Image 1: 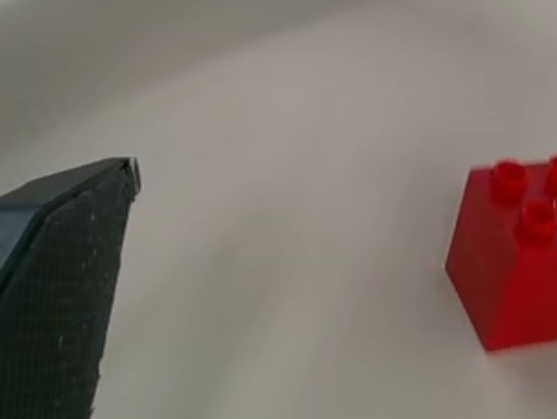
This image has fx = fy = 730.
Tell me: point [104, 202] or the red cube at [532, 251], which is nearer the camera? point [104, 202]
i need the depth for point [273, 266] roughly 20.9 centimetres
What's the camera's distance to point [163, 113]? roughly 26.3 centimetres
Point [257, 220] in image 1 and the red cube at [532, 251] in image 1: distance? roughly 8.5 centimetres
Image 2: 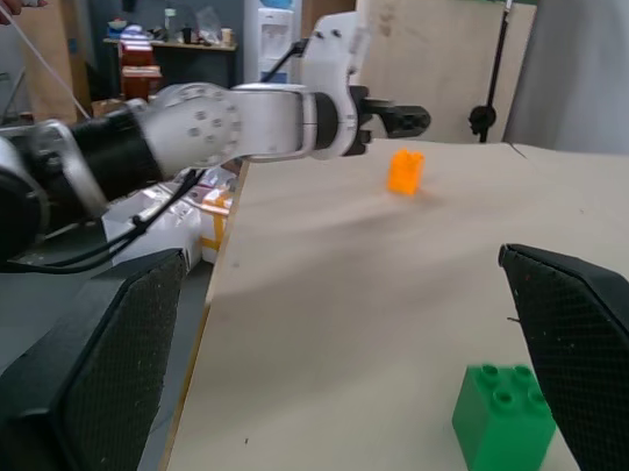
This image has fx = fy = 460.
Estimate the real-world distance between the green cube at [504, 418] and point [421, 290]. roughly 14.8 centimetres
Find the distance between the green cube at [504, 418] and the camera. roughly 18.9 centimetres
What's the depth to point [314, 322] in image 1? roughly 19.5 centimetres
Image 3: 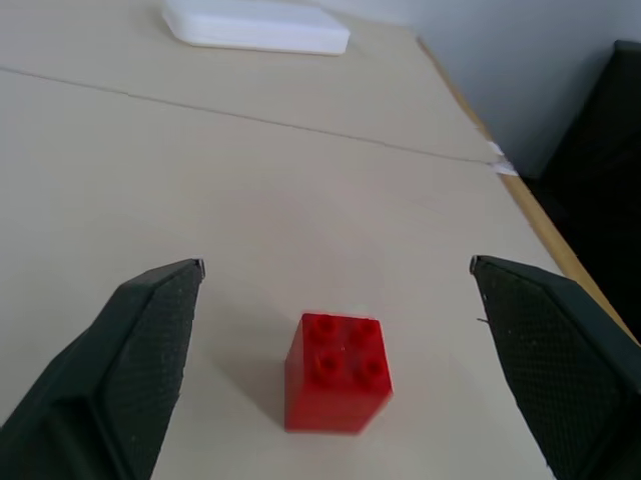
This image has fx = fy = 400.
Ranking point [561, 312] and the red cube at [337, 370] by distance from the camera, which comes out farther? the red cube at [337, 370]
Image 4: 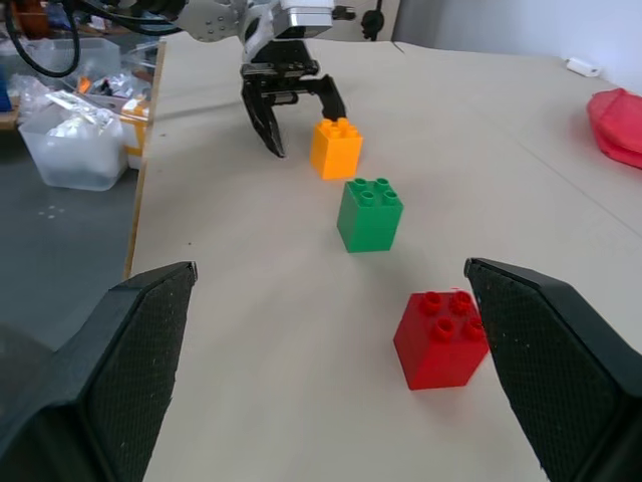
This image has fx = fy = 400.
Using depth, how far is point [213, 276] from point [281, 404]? roughly 9.0 centimetres
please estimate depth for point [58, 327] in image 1 roughly 7.9 centimetres
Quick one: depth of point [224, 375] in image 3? roughly 14.8 centimetres
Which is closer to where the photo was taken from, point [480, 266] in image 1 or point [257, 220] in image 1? point [480, 266] in image 1
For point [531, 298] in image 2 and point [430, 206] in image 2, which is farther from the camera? point [430, 206] in image 2
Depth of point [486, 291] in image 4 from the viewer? roughly 9.4 centimetres
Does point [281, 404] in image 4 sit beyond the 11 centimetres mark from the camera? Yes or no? yes
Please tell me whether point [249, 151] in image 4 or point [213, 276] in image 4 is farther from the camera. point [249, 151] in image 4
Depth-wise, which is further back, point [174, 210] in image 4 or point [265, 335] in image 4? point [174, 210] in image 4
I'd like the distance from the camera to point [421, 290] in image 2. roughly 33.2 centimetres
